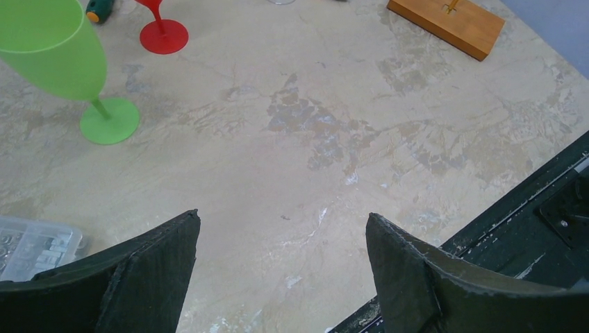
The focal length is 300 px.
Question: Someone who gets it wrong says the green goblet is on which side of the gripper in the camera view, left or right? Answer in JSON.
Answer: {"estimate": "right"}

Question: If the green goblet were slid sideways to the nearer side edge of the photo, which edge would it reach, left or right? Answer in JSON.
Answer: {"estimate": "left"}

